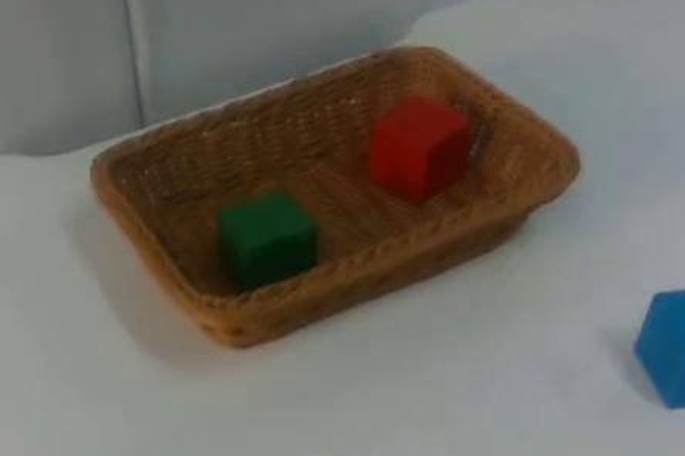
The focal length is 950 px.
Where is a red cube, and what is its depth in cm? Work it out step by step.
Pixel: (422, 140)
Edge pixels: (374, 134), (468, 167)
Span in the image = sqrt((468 - 374)^2 + (167 - 134)^2) = 100 px
True span ≈ 7.4 cm
Distance from the camera = focal length * true span / span in the image = 950 * 7.4 / 100 = 70.3 cm
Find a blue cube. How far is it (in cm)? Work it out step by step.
Pixel: (664, 349)
Edge pixels: (664, 293), (664, 400)
Span in the image = 400 - 293 = 107 px
True span ≈ 6.2 cm
Distance from the camera = focal length * true span / span in the image = 950 * 6.2 / 107 = 55.0 cm
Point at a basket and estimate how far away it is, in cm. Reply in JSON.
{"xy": [295, 137], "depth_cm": 71.3}
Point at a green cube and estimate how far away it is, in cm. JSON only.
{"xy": [267, 234], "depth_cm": 58.9}
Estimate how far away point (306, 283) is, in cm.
55.5
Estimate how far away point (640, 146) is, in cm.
73.4
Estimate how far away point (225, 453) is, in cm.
54.7
